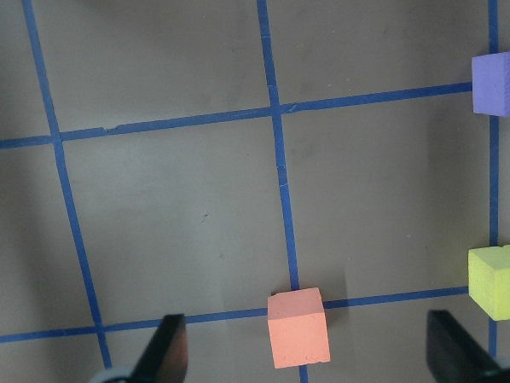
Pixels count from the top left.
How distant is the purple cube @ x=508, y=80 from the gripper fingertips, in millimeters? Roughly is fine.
325mm
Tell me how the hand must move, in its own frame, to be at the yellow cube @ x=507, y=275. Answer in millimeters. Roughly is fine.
right by 228mm, down by 71mm, forward by 244mm
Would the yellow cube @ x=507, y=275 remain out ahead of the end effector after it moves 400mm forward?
no
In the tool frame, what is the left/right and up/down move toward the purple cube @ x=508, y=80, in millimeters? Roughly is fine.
right by 204mm, up by 124mm
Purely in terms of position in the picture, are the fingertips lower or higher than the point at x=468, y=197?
lower
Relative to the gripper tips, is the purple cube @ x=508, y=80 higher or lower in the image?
higher
